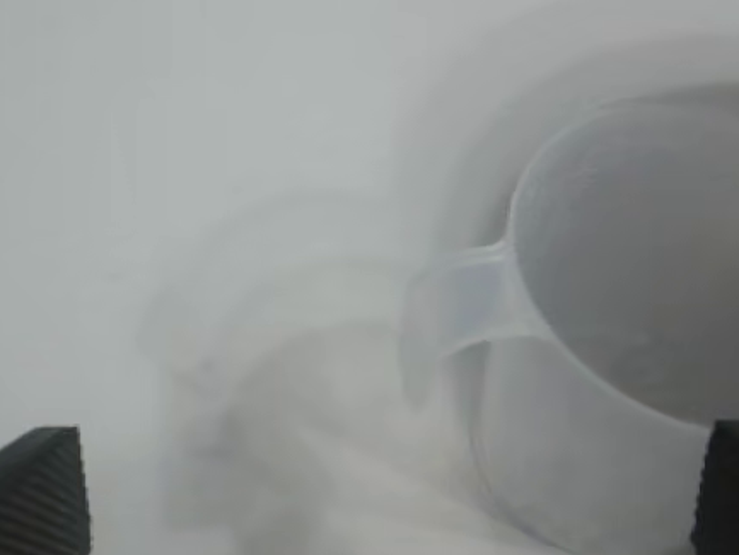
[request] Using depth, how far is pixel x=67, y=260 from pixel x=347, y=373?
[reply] 9.2 cm
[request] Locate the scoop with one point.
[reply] x=664, y=337
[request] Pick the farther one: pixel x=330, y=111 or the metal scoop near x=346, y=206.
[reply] not in this picture
